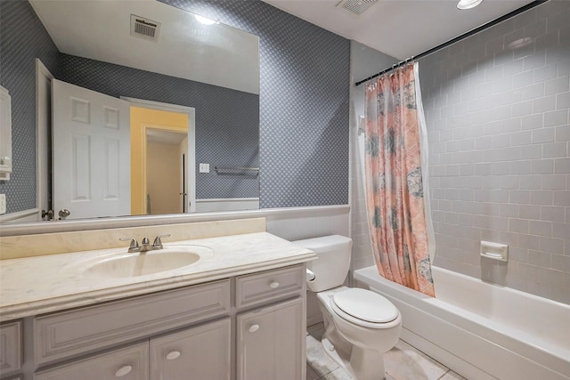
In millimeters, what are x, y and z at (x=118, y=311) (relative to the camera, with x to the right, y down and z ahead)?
(-547, 400, 790)

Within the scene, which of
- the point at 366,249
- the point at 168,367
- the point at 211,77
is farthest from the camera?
the point at 366,249

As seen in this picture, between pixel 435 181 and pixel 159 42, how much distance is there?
2.49m

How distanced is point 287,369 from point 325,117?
5.59ft

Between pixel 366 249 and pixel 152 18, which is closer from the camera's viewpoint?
pixel 152 18

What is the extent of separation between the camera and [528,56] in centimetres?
172

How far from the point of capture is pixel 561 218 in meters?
1.59

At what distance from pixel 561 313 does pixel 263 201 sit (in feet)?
6.77

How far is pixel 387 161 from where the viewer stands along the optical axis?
6.02 ft

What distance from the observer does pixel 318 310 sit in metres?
1.99

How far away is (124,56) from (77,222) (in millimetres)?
892

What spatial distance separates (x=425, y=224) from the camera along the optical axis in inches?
65.2

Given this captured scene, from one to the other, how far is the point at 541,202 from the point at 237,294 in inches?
83.2

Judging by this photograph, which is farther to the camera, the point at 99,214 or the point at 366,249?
the point at 366,249

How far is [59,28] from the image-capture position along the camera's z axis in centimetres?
115

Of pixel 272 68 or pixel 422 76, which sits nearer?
pixel 272 68

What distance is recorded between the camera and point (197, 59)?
58.8 inches

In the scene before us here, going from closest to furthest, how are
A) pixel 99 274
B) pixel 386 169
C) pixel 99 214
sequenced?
1. pixel 99 274
2. pixel 99 214
3. pixel 386 169

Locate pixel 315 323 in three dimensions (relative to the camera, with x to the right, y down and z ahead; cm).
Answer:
(25, 110, 199)

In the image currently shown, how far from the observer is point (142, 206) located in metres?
1.32

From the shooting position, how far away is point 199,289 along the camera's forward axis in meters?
0.92

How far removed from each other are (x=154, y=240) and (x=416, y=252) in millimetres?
1695

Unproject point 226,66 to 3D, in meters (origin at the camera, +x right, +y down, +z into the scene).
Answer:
(-0.38, -0.81, 1.59)
